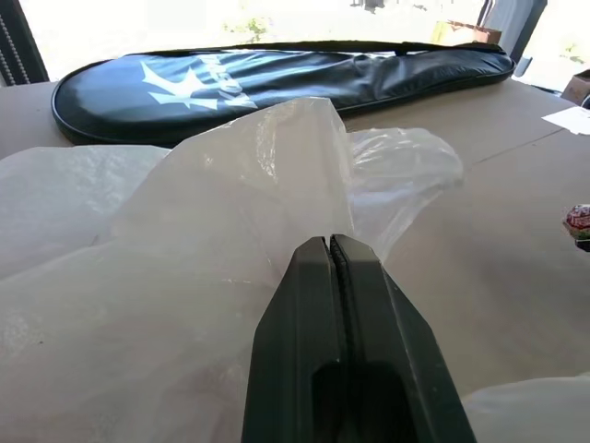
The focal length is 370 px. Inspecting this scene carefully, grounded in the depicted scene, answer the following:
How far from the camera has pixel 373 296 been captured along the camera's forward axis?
66 mm

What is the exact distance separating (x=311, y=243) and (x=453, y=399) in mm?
44

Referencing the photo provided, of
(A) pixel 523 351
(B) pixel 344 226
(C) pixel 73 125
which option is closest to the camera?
(B) pixel 344 226

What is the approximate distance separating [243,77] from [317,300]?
0.42 meters

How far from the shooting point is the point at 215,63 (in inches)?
18.41

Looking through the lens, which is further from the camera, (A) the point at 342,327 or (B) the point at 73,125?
(B) the point at 73,125

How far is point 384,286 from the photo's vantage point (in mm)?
69

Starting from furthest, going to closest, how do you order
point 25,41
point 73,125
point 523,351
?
point 25,41 > point 73,125 > point 523,351

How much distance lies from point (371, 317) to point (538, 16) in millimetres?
1370

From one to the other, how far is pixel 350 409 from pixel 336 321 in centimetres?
1.5

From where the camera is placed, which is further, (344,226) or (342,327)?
(344,226)

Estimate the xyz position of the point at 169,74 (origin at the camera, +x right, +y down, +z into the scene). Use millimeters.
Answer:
(-149, -183, 437)

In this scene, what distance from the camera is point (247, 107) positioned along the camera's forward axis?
0.39 metres

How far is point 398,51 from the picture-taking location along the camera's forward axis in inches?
21.72

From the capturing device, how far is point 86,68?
0.43 m

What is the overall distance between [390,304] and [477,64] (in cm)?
60.9

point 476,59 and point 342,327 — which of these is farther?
point 476,59

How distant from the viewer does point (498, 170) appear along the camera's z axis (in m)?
0.38

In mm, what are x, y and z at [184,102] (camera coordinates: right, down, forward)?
(-114, -130, 384)

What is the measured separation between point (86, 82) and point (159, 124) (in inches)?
5.20

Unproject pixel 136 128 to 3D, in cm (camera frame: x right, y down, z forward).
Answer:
(-14.8, -9.2, 34.6)

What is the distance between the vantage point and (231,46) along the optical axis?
505 millimetres

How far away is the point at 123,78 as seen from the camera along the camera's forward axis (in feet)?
1.38
